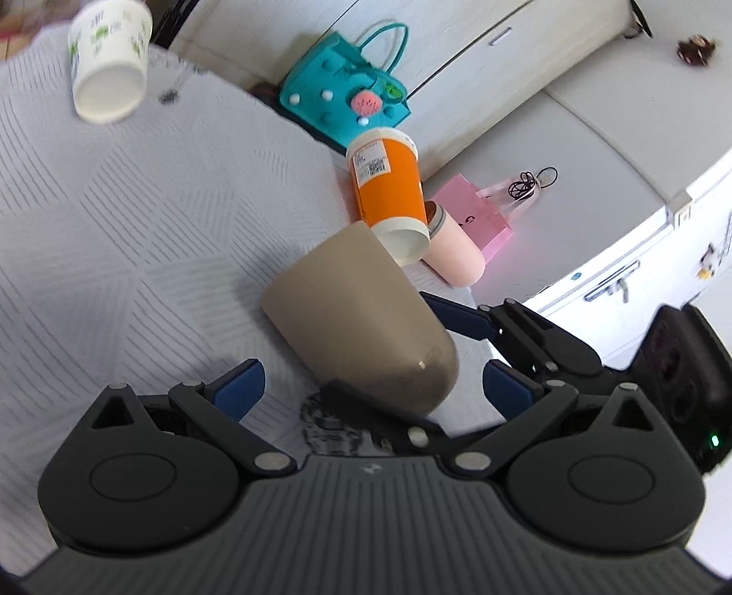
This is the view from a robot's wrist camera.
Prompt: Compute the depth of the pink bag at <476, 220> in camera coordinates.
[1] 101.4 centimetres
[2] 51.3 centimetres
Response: 1

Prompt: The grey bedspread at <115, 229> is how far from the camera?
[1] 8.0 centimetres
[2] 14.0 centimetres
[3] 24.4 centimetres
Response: 2

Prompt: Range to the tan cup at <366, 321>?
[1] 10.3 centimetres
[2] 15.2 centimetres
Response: 2

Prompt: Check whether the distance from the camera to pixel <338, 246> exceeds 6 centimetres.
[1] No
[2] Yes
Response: 2

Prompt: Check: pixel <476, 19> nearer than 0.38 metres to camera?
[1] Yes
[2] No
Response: 2

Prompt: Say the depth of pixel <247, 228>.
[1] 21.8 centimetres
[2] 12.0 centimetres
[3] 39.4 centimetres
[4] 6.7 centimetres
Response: 1

